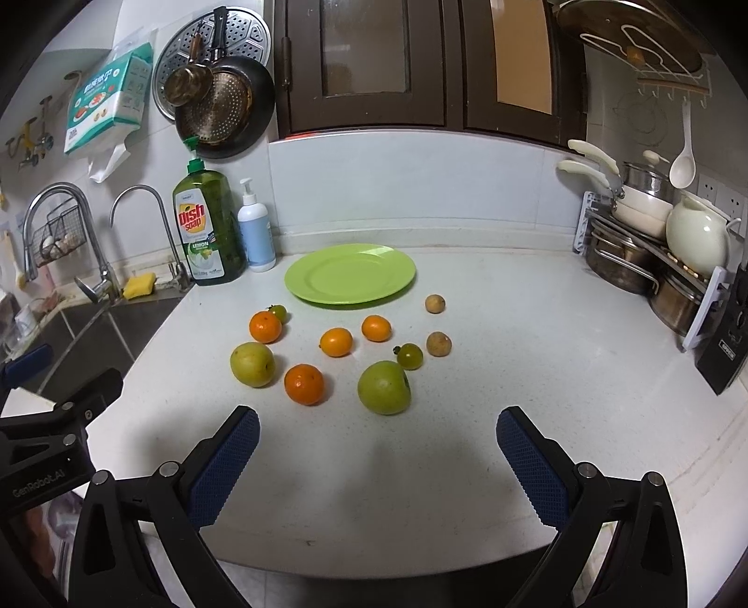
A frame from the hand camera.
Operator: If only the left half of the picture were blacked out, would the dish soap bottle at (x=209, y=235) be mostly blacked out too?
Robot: yes
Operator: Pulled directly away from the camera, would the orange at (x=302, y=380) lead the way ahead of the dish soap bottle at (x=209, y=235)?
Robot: no
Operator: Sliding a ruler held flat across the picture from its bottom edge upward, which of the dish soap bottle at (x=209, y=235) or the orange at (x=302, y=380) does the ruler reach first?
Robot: the orange
